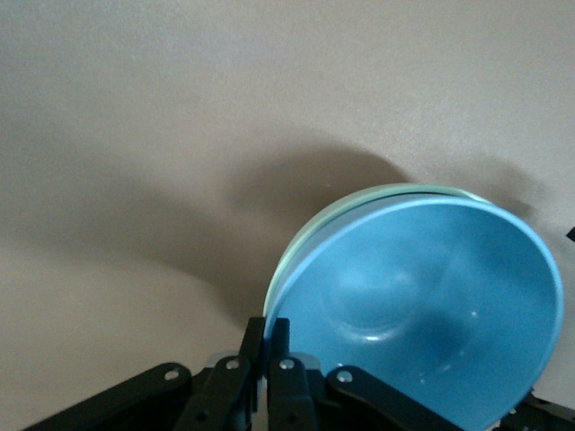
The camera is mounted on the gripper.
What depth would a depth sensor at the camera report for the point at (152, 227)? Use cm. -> 19.5 cm
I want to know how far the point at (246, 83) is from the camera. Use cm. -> 17.5 cm
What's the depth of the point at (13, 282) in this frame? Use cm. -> 19.9 cm
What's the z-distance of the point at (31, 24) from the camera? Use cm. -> 15.9 cm
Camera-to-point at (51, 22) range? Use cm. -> 16.0 cm
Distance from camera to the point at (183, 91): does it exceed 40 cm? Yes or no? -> No
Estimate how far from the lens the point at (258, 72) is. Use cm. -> 17.3 cm
